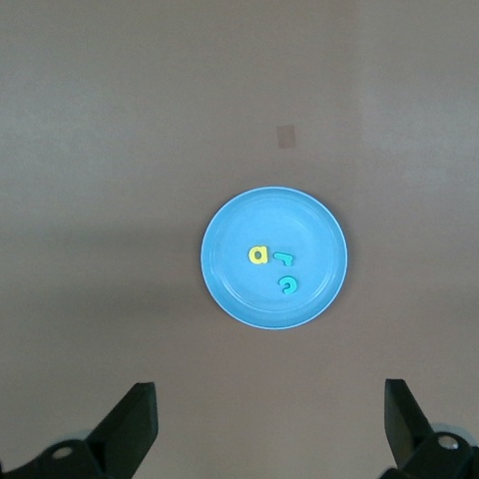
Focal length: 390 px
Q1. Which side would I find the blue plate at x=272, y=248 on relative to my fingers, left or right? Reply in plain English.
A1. Compared with the jaws, the blue plate at x=272, y=248 is off to the left.

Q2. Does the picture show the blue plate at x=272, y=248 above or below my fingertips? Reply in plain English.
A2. The blue plate at x=272, y=248 appears above the fingertips in the picture.

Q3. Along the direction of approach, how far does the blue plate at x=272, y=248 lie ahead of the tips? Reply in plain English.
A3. The axial distance from the jaws to the blue plate at x=272, y=248 is 0.381 m.

